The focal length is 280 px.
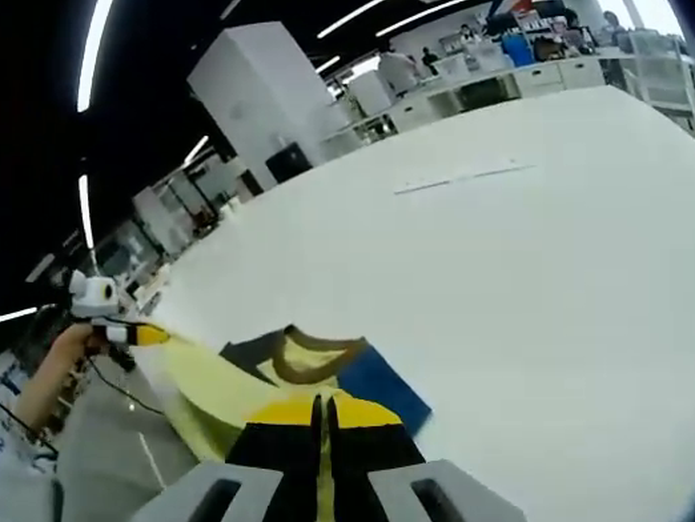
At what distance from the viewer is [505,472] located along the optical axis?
12.2 cm

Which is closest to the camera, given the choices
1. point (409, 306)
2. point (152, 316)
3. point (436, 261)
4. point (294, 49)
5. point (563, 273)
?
point (563, 273)

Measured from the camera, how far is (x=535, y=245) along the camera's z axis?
265 millimetres

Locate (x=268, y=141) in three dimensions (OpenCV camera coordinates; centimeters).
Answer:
(-89.8, -139.8, 298.9)

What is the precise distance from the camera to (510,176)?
40.3 cm

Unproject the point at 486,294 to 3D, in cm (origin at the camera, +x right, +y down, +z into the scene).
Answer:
(13.9, 3.2, 25.6)

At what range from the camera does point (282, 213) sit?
0.95 metres

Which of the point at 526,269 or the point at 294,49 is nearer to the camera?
the point at 526,269

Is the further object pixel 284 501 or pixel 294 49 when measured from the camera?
pixel 294 49

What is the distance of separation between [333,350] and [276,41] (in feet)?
12.22

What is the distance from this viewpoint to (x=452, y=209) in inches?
16.38

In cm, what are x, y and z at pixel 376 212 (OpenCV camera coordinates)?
(5.7, -9.6, 55.3)

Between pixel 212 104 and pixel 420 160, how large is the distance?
3418mm

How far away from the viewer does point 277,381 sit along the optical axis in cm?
30.1

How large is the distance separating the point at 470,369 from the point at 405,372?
60mm

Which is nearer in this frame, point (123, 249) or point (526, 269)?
point (526, 269)

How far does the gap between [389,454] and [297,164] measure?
9.815 feet

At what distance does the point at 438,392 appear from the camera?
20.3 cm

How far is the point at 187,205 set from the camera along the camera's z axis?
18.097 feet

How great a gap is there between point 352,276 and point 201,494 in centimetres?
37.4

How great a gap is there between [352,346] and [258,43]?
3.54 metres

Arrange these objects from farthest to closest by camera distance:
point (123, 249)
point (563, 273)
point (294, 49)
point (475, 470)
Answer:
point (123, 249)
point (294, 49)
point (563, 273)
point (475, 470)

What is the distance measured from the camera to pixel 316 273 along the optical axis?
1.563 ft
